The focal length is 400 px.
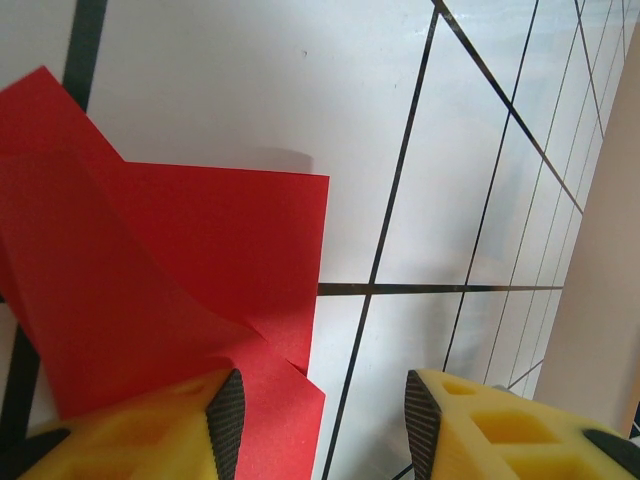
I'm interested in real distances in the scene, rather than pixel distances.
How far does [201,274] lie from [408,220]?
0.296 feet

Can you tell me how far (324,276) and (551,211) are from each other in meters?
0.316

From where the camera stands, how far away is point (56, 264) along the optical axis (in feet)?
0.203

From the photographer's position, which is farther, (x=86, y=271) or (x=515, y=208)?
(x=515, y=208)

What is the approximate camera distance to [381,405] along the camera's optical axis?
0.549 ft

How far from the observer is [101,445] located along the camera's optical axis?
6.0 cm

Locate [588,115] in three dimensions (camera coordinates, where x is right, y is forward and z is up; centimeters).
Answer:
(27.1, 39.2, 12.7)

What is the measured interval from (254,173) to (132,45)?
3.3cm

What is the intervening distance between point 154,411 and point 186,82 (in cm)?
6.0

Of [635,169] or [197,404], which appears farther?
[635,169]

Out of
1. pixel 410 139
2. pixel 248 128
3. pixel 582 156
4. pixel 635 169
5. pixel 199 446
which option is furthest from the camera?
pixel 635 169

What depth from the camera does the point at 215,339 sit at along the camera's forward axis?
3.46 inches

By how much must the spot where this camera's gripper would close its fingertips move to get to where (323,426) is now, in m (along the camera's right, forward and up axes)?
(0.000, 0.042, -0.029)

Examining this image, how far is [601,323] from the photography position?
1.787ft

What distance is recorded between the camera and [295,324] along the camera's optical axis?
0.107m

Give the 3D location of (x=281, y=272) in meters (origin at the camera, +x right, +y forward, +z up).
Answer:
(-0.009, 0.099, -0.008)

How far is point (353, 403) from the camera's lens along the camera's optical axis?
148 millimetres

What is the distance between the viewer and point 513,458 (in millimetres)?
57

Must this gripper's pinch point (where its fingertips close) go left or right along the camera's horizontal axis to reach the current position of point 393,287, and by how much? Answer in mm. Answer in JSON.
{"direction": "right", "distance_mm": 27}

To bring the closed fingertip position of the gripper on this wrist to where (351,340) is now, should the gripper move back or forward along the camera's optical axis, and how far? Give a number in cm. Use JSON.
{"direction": "forward", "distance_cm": 4.3}

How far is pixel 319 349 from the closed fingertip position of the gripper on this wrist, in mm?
30

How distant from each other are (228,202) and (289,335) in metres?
0.042

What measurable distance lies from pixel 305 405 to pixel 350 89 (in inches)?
3.62

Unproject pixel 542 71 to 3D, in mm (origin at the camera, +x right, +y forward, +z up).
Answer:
(138, 241, 105)

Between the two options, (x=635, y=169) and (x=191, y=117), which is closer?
(x=191, y=117)

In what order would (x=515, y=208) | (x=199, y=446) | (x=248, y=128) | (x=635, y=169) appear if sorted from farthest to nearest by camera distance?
(x=635, y=169), (x=515, y=208), (x=248, y=128), (x=199, y=446)

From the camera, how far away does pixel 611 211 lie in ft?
1.794
